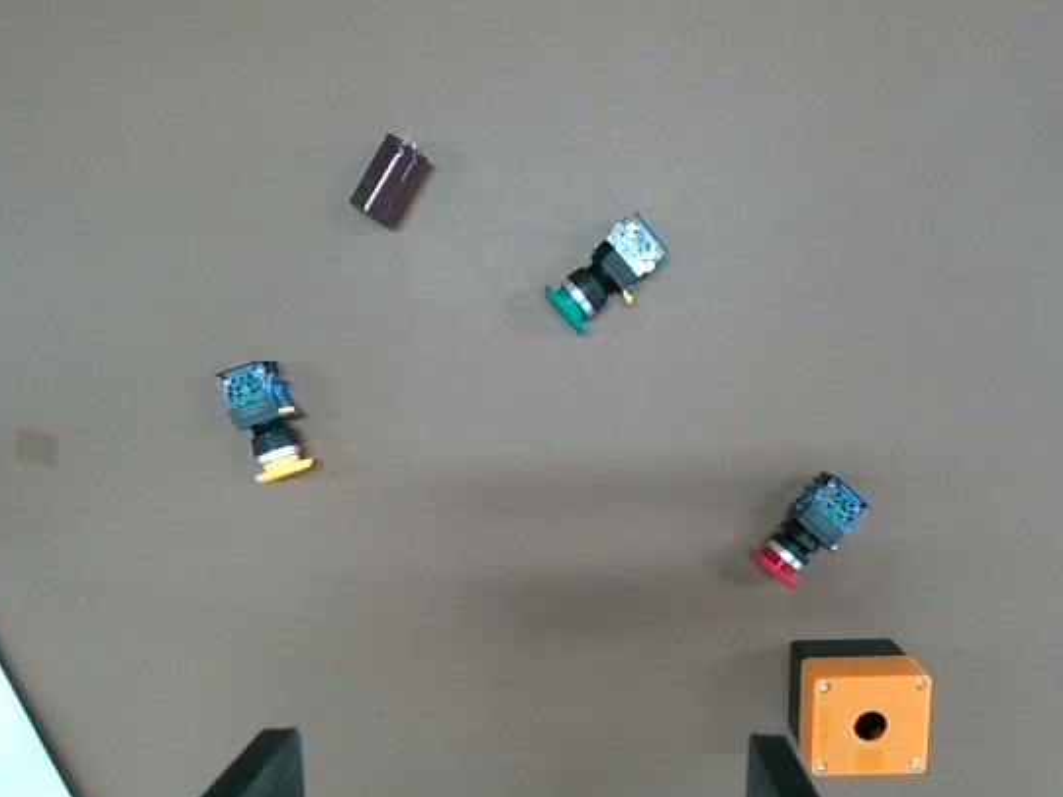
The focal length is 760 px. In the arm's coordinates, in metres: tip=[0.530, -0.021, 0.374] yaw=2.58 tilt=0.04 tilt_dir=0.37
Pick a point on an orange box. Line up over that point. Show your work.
Orange box: pixel (861, 695)
Going straight down, the gripper lands at: (574, 479)
Offset right in the picture ≈ 0.188 m
Offset up in the picture ≈ -0.137 m
Picture right, in the arm's axes = (cos(yaw), sin(yaw)) = (cos(2.58), sin(2.58)) = (-0.846, 0.533)
Picture up, in the arm's axes = (-sin(yaw), cos(yaw)) = (-0.533, -0.846)
Move = offset right * picture right + offset up * picture up = 0.188 * (-0.846, 0.533) + (-0.137) * (-0.533, -0.846) = (-0.086, 0.216) m
Goal = tip + move = (0.530, -0.021) + (-0.086, 0.216) = (0.444, 0.195) m
Length of the move = sqrt((-0.086)^2 + 0.216^2) = 0.232 m
Lined up already (within 0.02 m)? 0.232 >= 0.02, so no
